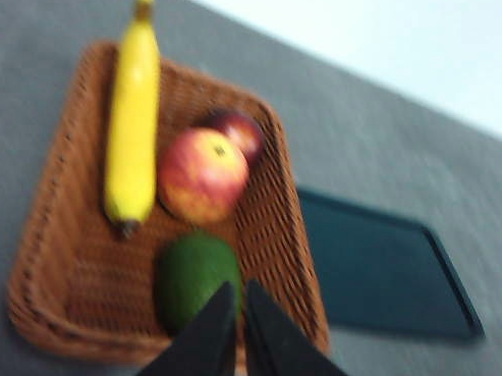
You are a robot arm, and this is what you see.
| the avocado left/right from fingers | Left 30 mm |
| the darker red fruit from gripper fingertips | 286 mm |
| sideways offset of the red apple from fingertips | Left 29 mm |
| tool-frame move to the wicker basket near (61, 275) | Left 112 mm, down 84 mm, forward 145 mm |
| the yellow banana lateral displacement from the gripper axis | Left 85 mm |
